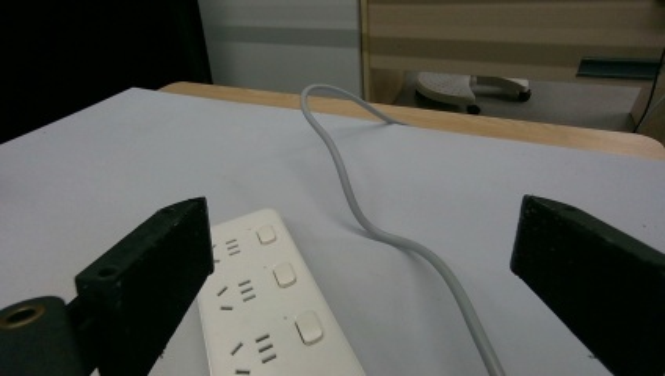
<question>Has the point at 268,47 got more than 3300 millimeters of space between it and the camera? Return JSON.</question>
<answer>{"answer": false}</answer>
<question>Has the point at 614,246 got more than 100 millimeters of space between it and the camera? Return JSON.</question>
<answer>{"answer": false}</answer>
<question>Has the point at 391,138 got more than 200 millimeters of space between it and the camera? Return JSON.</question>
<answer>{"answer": true}</answer>
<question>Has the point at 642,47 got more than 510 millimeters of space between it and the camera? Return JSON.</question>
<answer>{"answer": true}</answer>
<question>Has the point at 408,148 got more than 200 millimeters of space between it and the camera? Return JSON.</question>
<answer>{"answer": true}</answer>
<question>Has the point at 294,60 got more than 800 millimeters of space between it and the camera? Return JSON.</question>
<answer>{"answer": true}</answer>
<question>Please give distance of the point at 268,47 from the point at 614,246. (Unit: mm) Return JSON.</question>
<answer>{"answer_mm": 1614}</answer>
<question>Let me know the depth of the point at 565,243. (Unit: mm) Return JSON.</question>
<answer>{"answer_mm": 79}</answer>
